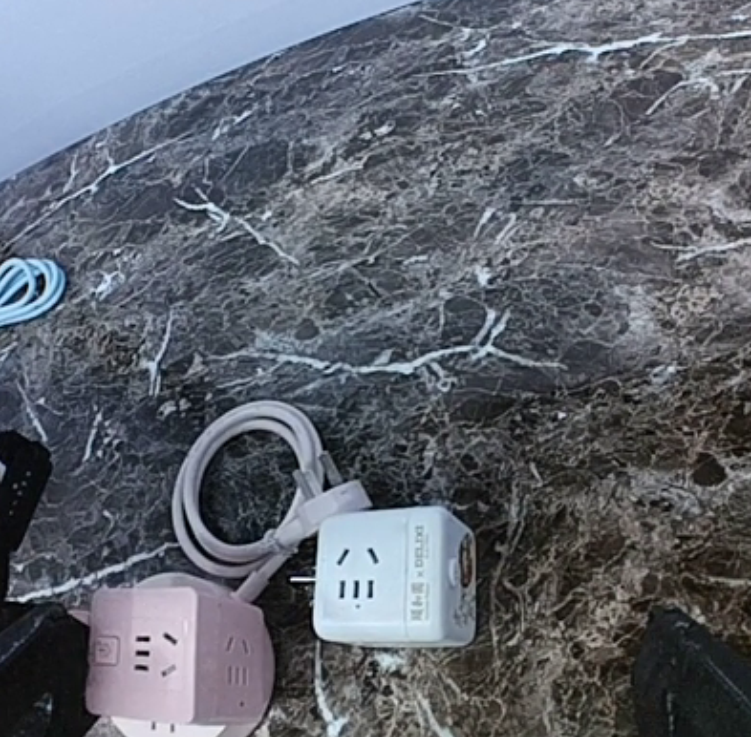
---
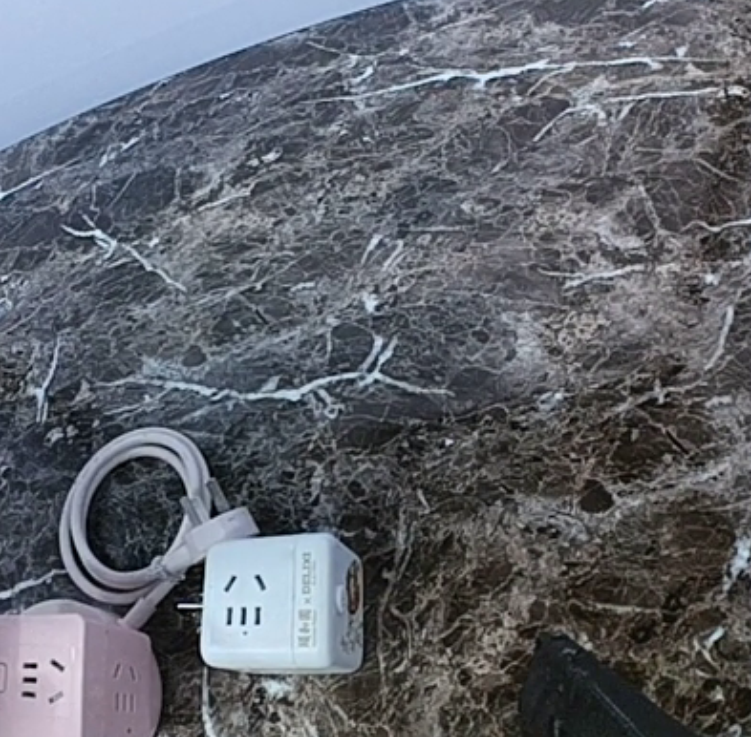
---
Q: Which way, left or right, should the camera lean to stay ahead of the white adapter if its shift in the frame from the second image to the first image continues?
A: right
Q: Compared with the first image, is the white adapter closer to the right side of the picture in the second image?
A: no
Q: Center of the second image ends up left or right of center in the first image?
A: right
